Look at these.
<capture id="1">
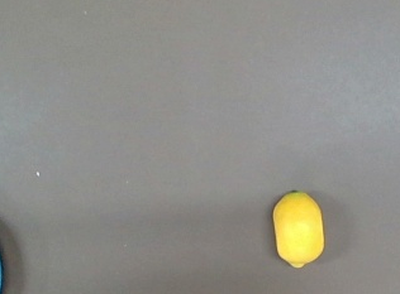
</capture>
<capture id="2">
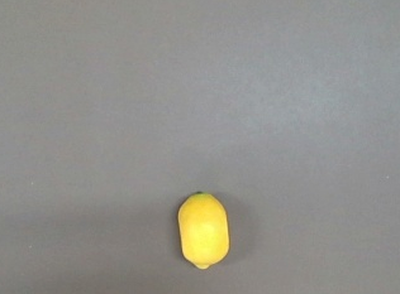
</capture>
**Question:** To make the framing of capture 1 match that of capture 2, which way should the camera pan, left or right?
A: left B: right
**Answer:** B

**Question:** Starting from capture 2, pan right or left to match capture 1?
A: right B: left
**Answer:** B

